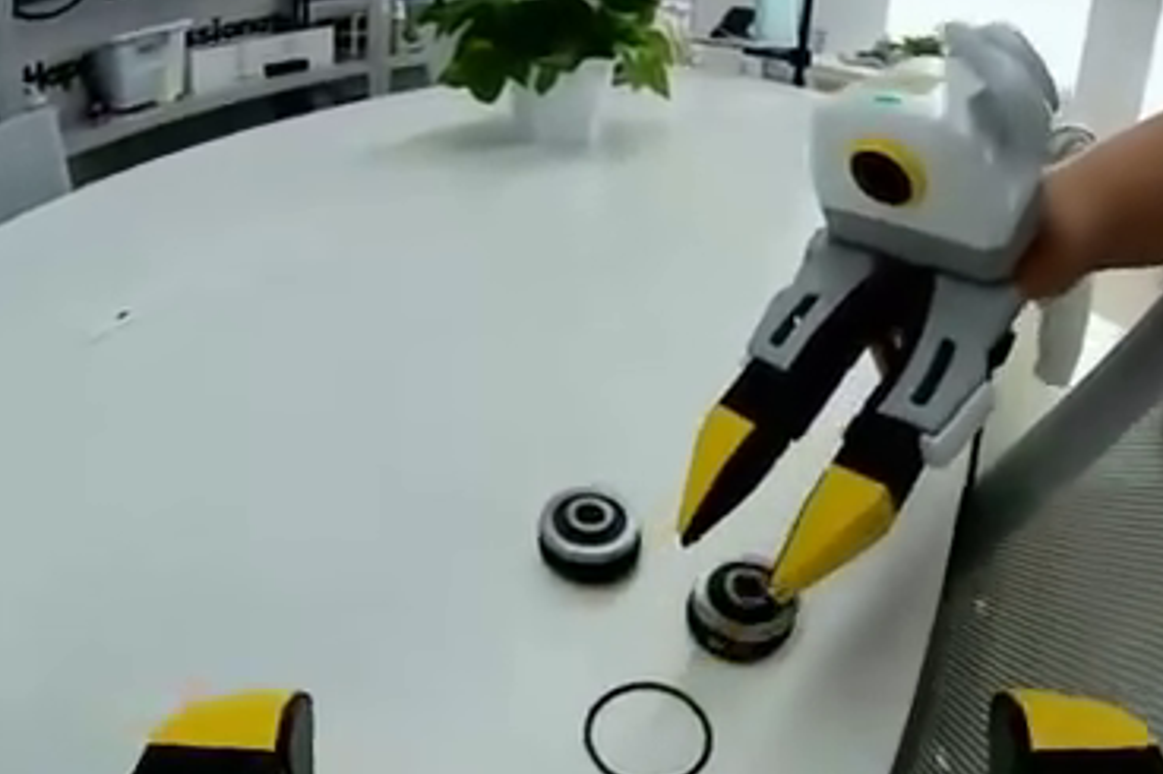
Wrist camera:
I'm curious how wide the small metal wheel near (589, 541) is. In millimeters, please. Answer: 41mm.
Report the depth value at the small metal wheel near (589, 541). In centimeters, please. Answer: 26.5cm.
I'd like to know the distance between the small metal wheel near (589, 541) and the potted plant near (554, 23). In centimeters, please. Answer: 73.8cm.
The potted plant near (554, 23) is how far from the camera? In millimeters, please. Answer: 755mm.
